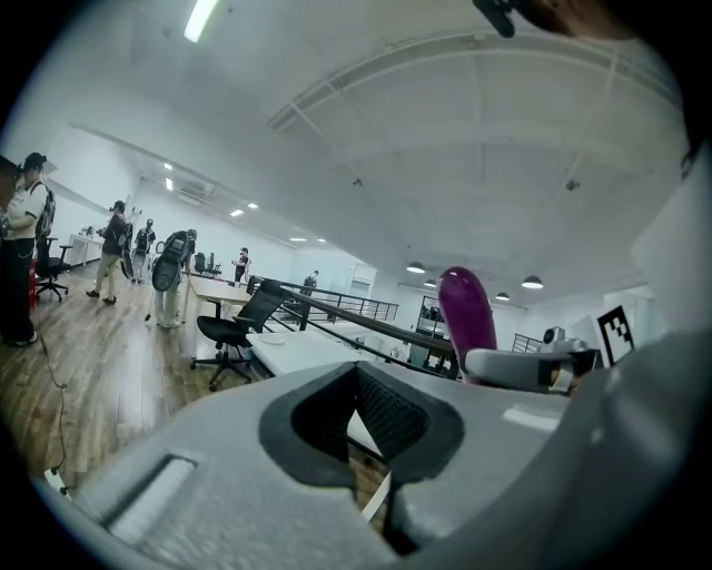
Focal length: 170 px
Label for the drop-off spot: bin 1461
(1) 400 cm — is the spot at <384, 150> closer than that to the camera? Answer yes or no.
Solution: Yes
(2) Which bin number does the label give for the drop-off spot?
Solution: Bin 1461
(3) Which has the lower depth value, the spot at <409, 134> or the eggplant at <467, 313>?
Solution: eggplant at <467, 313>
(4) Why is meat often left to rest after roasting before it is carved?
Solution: Resting lets the juices settle back through the meat, so less runs out when it is cut.
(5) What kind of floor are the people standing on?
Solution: A wood-look plank floor
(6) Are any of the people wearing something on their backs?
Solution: Yes, several of them have dark packs on their backs.
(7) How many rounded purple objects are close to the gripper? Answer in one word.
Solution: One
